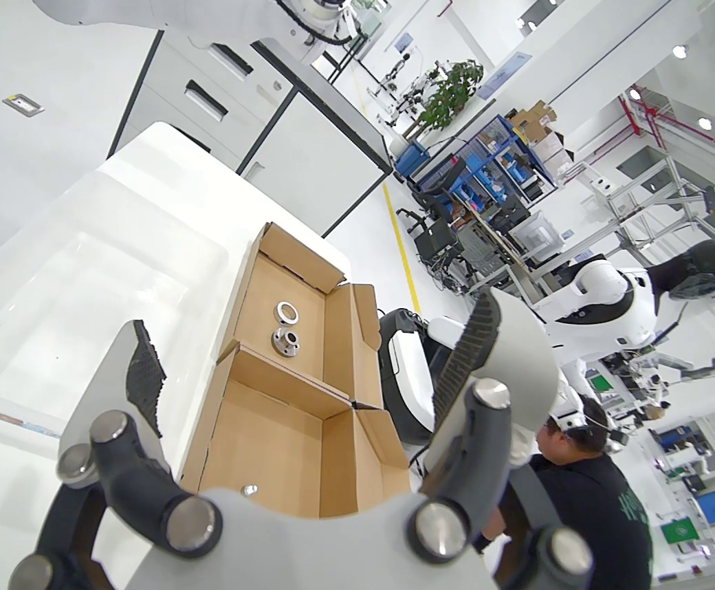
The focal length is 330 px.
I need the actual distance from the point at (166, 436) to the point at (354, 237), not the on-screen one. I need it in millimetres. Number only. 2941
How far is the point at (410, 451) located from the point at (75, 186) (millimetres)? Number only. 1865
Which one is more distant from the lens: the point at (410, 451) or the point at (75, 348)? point at (410, 451)
